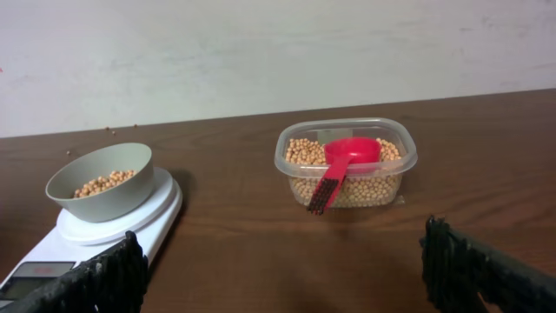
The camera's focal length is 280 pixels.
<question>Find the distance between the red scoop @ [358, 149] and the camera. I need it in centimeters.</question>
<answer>Around 33.4 centimeters</answer>
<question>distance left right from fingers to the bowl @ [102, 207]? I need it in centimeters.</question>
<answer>Left by 18.8 centimeters</answer>
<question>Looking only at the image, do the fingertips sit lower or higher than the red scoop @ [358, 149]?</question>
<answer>Lower</answer>
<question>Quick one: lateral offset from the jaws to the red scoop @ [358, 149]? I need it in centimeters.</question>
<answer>Right by 9.7 centimeters</answer>
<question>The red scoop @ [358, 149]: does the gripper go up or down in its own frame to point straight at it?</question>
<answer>Down</answer>
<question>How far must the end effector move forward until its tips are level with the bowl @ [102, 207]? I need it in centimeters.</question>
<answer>Around 17.9 centimeters</answer>
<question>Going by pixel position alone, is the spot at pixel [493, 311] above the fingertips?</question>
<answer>No</answer>
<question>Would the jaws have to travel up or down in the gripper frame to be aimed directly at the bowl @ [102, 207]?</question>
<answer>Down</answer>
